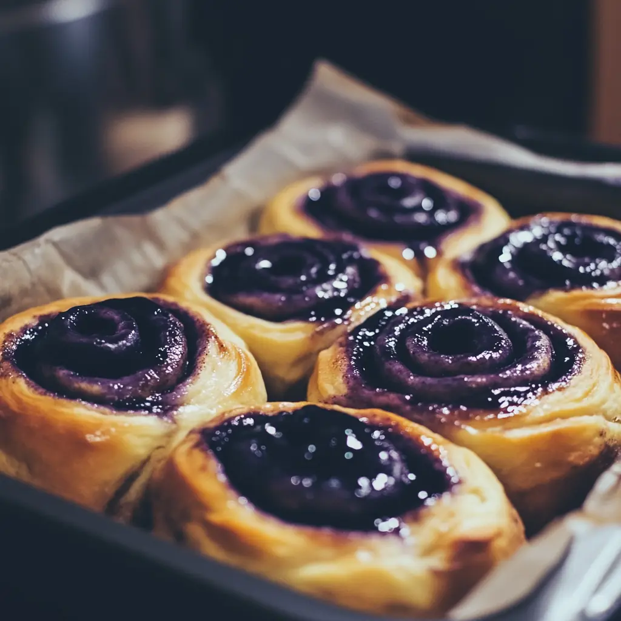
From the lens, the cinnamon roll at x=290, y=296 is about 41cm away.
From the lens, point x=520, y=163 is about 50cm away.
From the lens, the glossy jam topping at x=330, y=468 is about 31cm away.
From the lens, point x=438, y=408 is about 35cm away.
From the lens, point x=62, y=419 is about 34cm away.
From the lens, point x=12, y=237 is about 42cm away.
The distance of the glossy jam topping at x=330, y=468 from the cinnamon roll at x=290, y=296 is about 10cm.
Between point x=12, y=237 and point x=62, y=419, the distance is 10cm.
